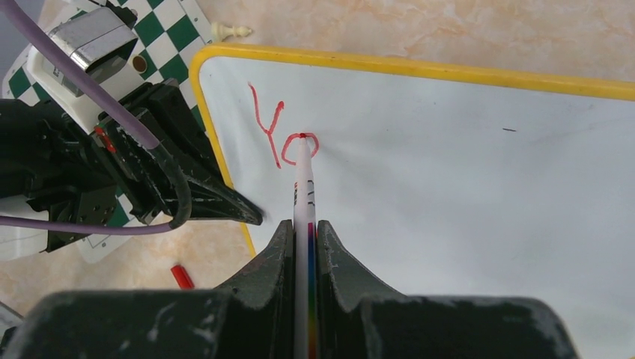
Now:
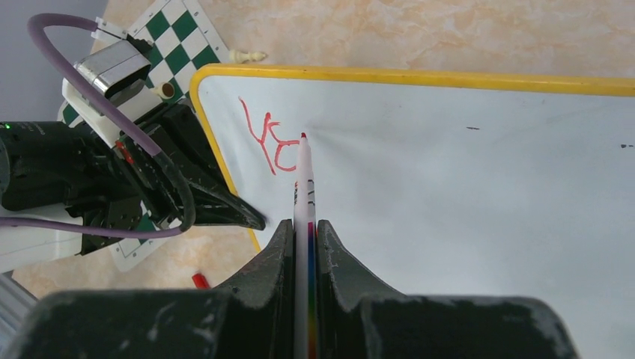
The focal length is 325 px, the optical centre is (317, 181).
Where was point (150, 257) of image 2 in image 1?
[122, 248]
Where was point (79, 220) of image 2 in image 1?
[45, 214]
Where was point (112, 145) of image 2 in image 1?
[90, 131]
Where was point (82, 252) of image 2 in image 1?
[48, 249]
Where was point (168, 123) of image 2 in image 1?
[155, 107]
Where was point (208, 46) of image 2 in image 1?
[185, 16]
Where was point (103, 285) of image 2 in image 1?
[68, 278]
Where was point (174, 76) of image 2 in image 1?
[145, 48]
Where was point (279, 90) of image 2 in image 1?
[298, 77]
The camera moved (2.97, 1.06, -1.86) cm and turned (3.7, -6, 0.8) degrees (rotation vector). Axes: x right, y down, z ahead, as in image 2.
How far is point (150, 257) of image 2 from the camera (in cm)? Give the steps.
Match in image 1: (122, 248)
Lens distortion: small
Without the rotation = (122, 248) rotated by (-3.7, 6, -0.8) degrees = (164, 268)
Disparity in x = 164 − 150 = 14 px
Pixels from centre = 164 − 317 = -153 px
Depth = (focal length × move right − pixels from centre × move ahead) / disparity = (325 × 2.97 − (-153) × (-1.86)) / 14 = (965.25 − 284.58) / 14 = 680.67 / 14 = 48.6 cm
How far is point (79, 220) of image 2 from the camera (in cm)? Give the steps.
Match in image 1: (45, 214)
Lens distortion: small
Without the rotation = (45, 214) rotated by (-3.7, 6, -0.8) degrees = (97, 235)
Disparity in x = 97 − 79 = 18 px
Pixels from centre = 97 − 317 = -220 px
Depth = (focal length × move right − pixels from centre × move ahead) / disparity = (325 × 2.97 − (-220) × (-1.86)) / 18 = (965.25 − 409.2) / 18 = 556.05 / 18 = 30.9 cm
